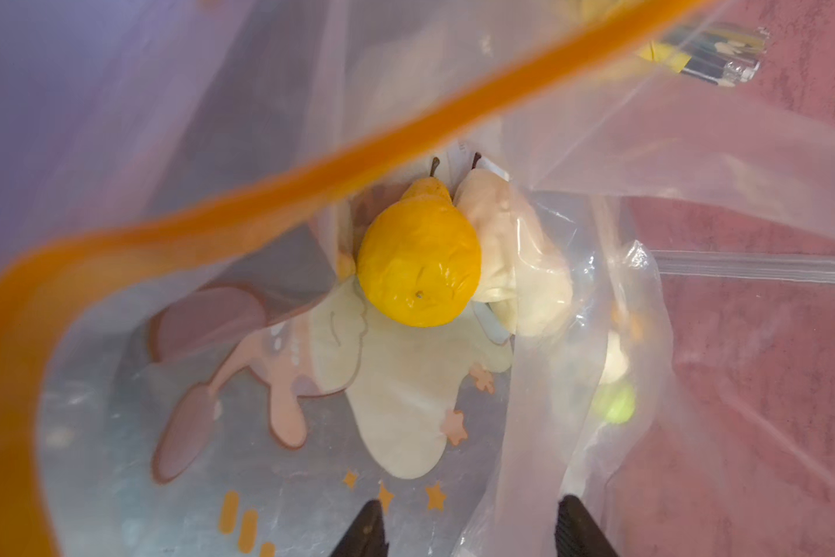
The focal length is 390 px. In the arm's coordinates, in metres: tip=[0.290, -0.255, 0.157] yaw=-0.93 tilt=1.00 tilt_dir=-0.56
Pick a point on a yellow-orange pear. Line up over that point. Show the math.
Yellow-orange pear: at (419, 260)
Going straight down, the gripper lands at: (207, 385)
Gap right in the picture ~ 0.085 m
Gap up in the picture ~ 0.049 m
Picture right, in the arm's axes = (cos(yaw), sin(yaw)) = (cos(-0.93), sin(-0.93)) = (0.598, -0.802)
Picture up, in the arm's axes = (-sin(yaw), cos(yaw)) = (0.802, 0.598)
Move = gap right * picture right + gap up * picture up = 0.085 * (0.598, -0.802) + 0.049 * (0.802, 0.598) = (0.090, -0.039) m
New position = tip + move = (0.290, -0.255) + (0.090, -0.039) = (0.380, -0.294) m
Distance to move = sqrt(0.090**2 + (-0.039)**2) = 0.098 m
Lined up already (within 0.02 m)? 0.098 >= 0.02, so no
